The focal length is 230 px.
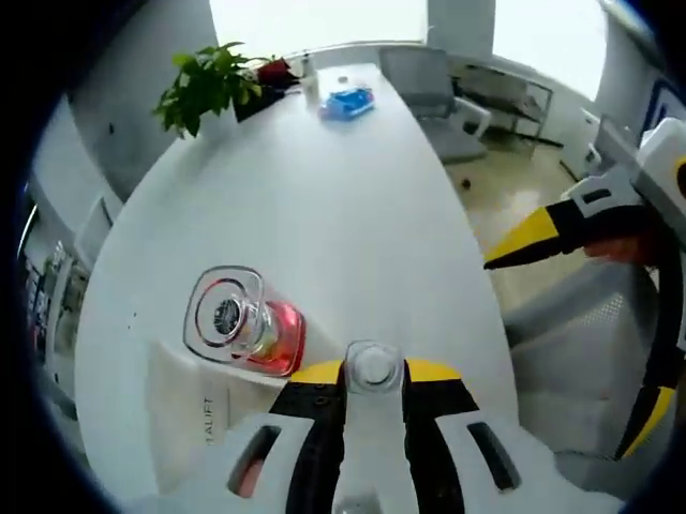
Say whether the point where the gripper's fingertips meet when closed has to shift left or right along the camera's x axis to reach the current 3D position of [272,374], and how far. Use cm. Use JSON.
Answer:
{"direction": "left", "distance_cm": 4.3}

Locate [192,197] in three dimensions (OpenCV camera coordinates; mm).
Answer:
(-399, -152, 394)

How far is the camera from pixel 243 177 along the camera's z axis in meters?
0.398

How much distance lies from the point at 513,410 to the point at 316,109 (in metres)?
0.791

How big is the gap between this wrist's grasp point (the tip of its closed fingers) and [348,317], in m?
0.112

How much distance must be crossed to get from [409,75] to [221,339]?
1371 millimetres

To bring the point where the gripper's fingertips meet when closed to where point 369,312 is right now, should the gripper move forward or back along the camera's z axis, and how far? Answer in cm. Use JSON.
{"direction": "forward", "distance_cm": 11.2}

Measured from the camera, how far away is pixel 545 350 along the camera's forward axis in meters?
0.170

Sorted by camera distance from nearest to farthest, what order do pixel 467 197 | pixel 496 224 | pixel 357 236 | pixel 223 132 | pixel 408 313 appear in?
pixel 408 313, pixel 357 236, pixel 223 132, pixel 496 224, pixel 467 197

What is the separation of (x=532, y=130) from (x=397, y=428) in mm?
2750

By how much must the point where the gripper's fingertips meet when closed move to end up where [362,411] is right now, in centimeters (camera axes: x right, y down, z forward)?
(0.0, 9.0, 5.9)

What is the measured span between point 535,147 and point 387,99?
2215 millimetres

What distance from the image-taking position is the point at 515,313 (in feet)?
0.683

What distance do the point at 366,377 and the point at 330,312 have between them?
14.5 centimetres

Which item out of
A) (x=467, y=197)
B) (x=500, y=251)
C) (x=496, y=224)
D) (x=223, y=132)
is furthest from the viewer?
(x=467, y=197)

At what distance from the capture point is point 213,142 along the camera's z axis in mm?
552

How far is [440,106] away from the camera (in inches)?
42.29

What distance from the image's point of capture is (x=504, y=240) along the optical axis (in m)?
0.108

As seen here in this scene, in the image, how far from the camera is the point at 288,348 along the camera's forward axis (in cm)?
10.0

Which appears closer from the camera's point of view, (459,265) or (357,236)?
(459,265)

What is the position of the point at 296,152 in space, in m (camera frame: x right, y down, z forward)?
(-0.145, -0.233, 0.419)

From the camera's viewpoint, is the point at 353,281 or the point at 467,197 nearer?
the point at 353,281

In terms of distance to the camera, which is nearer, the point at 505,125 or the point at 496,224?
the point at 496,224

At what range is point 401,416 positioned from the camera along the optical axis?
178 mm

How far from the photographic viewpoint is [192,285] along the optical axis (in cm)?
27.1

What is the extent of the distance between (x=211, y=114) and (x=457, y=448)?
770 millimetres

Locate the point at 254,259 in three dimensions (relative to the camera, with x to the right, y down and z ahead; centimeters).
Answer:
(-15.1, -0.5, 28.4)
